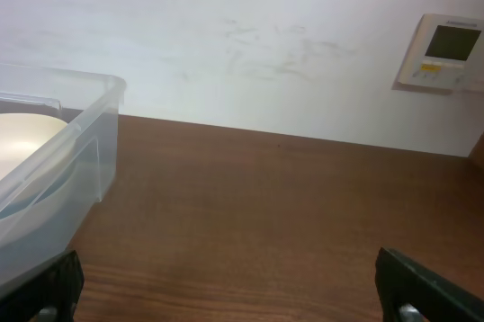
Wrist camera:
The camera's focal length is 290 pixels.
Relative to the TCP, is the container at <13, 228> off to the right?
no
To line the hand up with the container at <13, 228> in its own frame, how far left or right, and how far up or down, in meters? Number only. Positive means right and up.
(-0.154, -0.064)
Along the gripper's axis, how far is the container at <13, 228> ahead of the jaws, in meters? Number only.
0.099
